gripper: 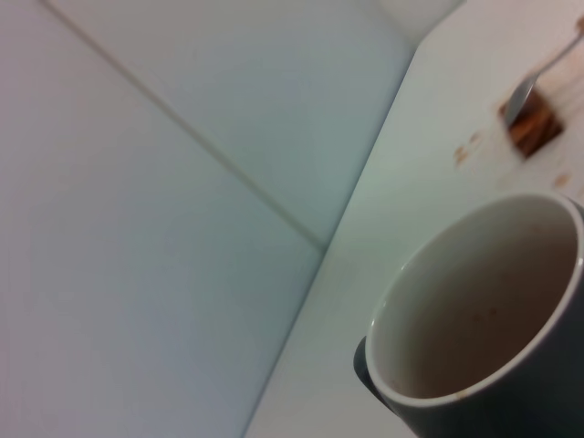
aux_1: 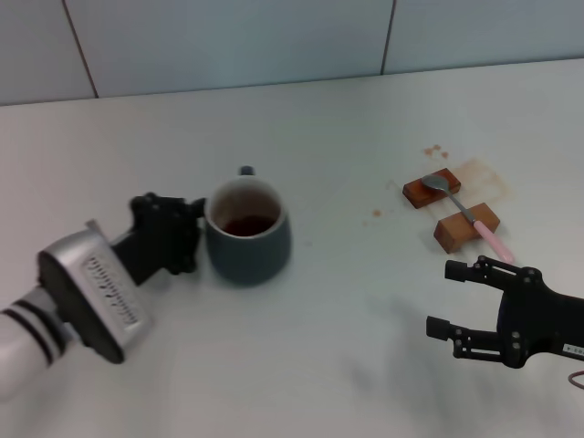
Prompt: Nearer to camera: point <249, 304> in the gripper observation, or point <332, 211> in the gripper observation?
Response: Point <249, 304> in the gripper observation

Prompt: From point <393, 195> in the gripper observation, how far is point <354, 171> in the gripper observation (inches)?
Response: 3.6in

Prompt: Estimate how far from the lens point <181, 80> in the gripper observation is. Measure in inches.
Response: 19.8in

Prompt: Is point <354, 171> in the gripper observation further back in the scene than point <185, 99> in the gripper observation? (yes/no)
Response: Yes

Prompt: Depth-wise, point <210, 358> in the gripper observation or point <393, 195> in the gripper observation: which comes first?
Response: Point <210, 358> in the gripper observation

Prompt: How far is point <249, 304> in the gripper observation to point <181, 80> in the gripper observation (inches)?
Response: 8.3in

